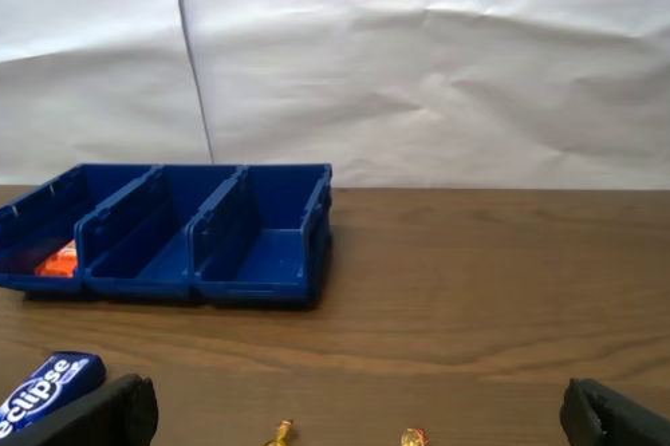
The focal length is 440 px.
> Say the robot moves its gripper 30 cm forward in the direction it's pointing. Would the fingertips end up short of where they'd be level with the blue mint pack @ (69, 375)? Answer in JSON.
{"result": false}
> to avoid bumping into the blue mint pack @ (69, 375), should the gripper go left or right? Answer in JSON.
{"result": "right"}
